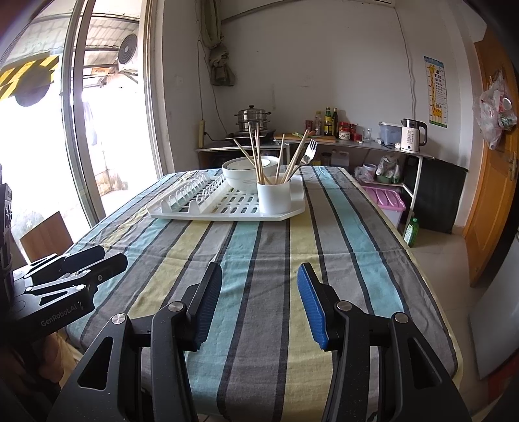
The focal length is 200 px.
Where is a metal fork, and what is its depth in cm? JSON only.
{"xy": [308, 155], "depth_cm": 35.4}
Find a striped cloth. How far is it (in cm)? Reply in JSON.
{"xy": [260, 366], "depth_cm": 15.0}
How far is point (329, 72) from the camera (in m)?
1.30
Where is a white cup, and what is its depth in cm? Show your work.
Pixel: (274, 200)
Edge pixels: (258, 199), (290, 196)
Size in pixels = √((290 - 258)² + (199 - 196)²) = 32 px
True size ≈ 6.4 cm
Distance = focal length × true size / size in pixels = 200 × 6.4 / 32 = 40.0 cm
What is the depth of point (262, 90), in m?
1.56
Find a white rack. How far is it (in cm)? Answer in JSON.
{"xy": [236, 207], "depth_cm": 44.6}
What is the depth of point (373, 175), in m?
1.47
